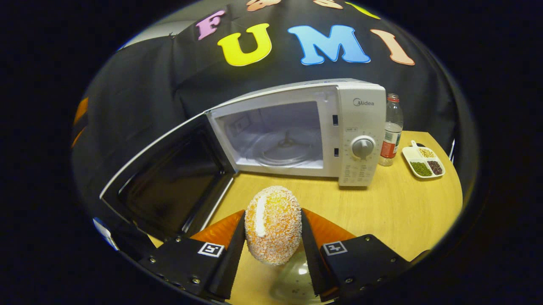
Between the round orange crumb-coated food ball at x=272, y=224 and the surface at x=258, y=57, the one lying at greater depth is the surface at x=258, y=57.
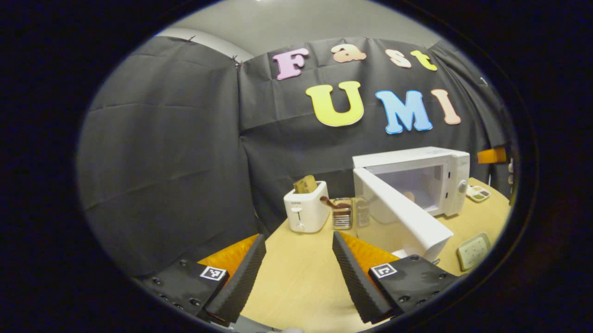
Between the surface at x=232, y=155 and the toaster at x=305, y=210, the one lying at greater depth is the surface at x=232, y=155.
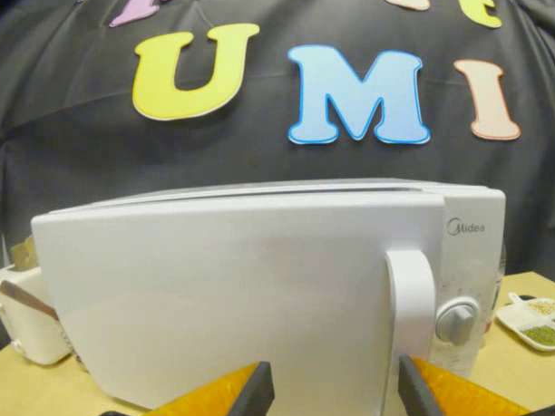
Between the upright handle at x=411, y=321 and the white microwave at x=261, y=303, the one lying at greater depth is the white microwave.
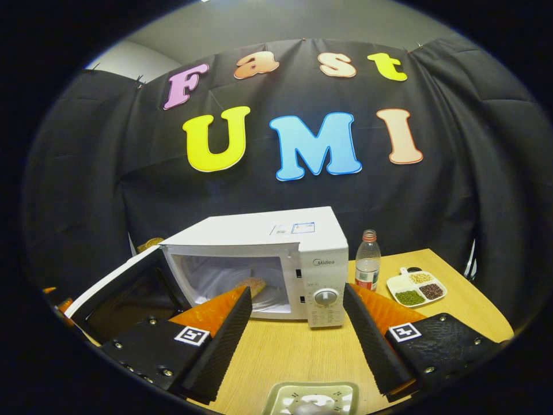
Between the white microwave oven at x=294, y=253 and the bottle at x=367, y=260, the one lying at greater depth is the bottle.
